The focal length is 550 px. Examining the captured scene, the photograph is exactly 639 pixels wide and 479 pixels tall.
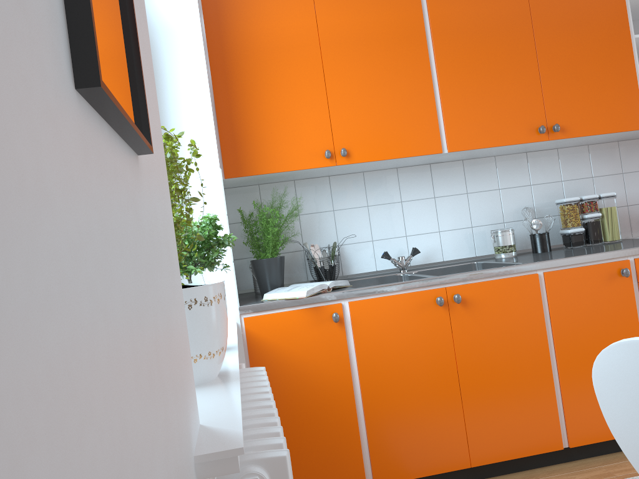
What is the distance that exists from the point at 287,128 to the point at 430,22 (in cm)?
87

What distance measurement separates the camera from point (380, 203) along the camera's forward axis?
116 inches

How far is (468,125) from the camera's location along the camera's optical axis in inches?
104

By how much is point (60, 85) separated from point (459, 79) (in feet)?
8.45

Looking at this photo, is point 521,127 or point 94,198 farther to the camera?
point 521,127

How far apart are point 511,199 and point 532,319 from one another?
93 centimetres

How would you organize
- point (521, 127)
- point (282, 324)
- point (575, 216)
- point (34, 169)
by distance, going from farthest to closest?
point (575, 216)
point (521, 127)
point (282, 324)
point (34, 169)

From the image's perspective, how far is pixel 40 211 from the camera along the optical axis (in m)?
0.26

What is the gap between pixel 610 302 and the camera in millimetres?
2373

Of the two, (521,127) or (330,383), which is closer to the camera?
(330,383)

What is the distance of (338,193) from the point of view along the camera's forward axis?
2.93m

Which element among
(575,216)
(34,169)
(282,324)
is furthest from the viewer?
(575,216)

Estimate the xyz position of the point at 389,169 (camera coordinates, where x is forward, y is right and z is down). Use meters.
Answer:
(2.97, 0.47, -0.34)

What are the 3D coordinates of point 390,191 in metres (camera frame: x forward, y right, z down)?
(2.96, 0.47, -0.22)

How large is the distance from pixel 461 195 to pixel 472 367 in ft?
3.50

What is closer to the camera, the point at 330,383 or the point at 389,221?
the point at 330,383

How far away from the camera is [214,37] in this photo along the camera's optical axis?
2515 millimetres

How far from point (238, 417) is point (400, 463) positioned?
155 cm

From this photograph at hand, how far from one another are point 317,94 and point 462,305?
1149mm

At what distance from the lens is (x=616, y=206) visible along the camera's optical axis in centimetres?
290

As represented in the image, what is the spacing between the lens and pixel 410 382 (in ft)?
7.37

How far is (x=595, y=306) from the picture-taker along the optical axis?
7.75 ft

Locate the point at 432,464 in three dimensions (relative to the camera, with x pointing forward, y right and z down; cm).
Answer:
(225, 53, 94)
